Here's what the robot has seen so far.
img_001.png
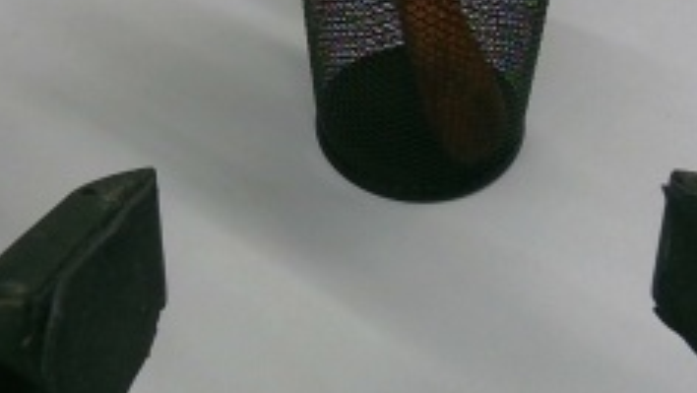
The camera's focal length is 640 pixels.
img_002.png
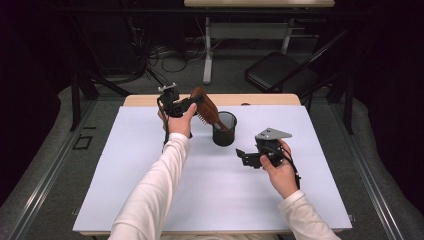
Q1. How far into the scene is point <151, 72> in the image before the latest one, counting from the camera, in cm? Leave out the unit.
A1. 28.7

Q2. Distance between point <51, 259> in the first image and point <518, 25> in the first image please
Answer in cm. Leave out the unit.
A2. 15.8

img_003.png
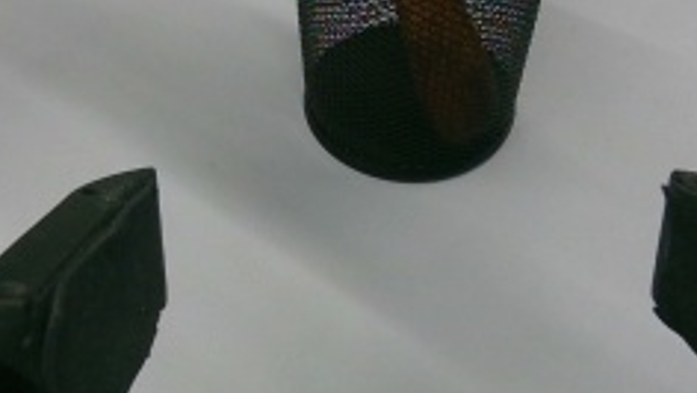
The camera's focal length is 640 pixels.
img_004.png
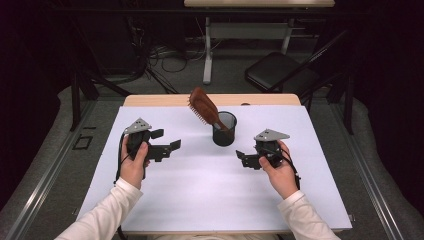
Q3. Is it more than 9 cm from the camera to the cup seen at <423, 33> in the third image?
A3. yes

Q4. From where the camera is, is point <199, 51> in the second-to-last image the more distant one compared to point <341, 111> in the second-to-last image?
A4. yes

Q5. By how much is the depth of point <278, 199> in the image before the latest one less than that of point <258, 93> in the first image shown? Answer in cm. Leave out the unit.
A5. 4.6

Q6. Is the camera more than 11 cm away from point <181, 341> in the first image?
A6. yes

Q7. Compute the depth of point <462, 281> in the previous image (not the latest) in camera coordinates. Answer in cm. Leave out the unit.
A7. 20.9

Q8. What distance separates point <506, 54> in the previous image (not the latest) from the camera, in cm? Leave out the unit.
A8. 20.5

